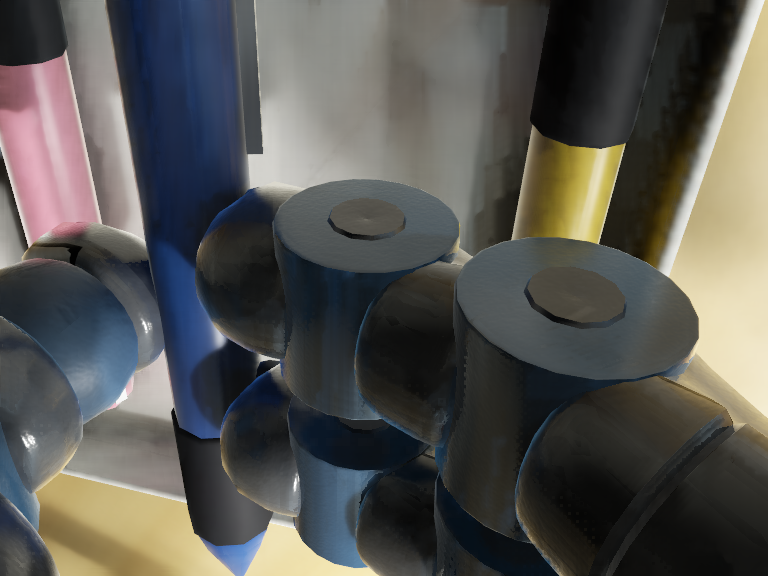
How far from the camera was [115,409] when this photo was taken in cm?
20.5

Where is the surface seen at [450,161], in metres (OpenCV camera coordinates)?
(0.013, -0.025, 0.138)

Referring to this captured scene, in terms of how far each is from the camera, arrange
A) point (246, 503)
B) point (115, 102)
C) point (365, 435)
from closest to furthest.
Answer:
point (365, 435)
point (246, 503)
point (115, 102)

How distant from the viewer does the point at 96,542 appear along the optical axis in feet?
0.838

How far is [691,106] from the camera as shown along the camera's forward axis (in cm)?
11.5

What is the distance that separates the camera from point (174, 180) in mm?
87

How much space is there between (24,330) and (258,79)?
4.2cm

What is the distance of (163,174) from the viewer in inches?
3.41

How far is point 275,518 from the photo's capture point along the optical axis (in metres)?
0.189

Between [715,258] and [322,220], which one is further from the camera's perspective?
[715,258]

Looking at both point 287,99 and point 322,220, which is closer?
point 322,220

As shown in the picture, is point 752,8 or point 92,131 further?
point 92,131

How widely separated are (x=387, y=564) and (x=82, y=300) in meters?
0.052

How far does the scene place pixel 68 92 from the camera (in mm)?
140

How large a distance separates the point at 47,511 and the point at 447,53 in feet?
0.713

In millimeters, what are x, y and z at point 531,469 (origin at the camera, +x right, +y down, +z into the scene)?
(13, 16, 61)

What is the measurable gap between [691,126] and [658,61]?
0.56 inches

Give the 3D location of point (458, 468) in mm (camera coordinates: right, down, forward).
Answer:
(8, 19, 74)

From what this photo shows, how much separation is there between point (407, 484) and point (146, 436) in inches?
5.50

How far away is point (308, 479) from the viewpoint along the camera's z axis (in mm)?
95

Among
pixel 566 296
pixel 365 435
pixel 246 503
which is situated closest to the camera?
pixel 566 296

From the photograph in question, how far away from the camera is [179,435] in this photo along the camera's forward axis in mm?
115

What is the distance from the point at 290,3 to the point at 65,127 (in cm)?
5.3
